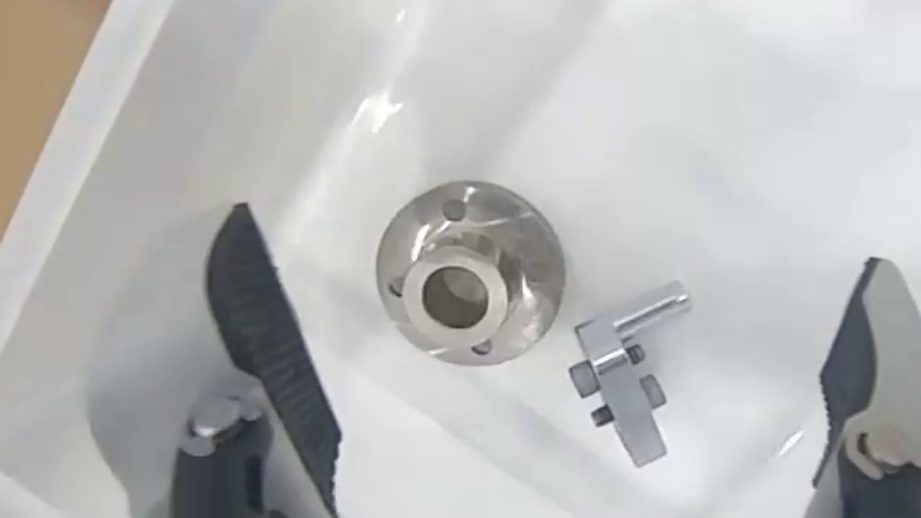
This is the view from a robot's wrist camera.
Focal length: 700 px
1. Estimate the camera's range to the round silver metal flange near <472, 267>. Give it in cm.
18.4 cm
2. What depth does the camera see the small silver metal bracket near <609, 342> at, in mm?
200 mm
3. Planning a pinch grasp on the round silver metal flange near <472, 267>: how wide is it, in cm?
5.2 cm
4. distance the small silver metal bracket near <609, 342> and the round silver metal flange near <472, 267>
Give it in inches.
1.8 in
